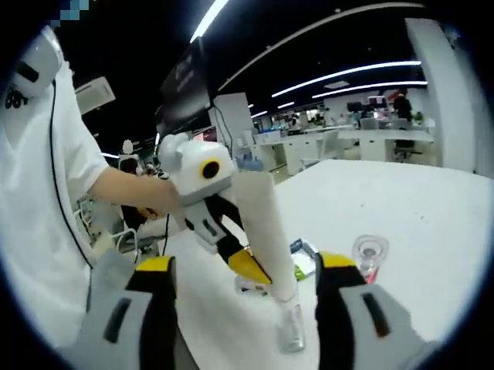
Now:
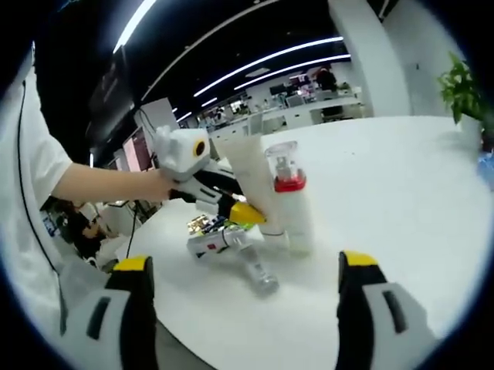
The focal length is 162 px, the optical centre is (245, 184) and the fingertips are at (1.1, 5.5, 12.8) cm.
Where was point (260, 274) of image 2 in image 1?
[294, 337]
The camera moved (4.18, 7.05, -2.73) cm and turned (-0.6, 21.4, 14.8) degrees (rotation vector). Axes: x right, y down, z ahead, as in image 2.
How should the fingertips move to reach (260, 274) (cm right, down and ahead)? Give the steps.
Match in image 1: (294, 337)
Lens distortion: too large to triangulate
Depth ≈ 19.0 cm
Right of the camera ≈ 2.0 cm
Down from the camera ≈ 12.0 cm
Offset = (right, down, depth) - fingertips = (2.0, 12.0, 19.0) - (1.1, 5.5, 12.8) = (0.9, 6.5, 6.2) cm
If I closed now, would that point be between the fingertips? no
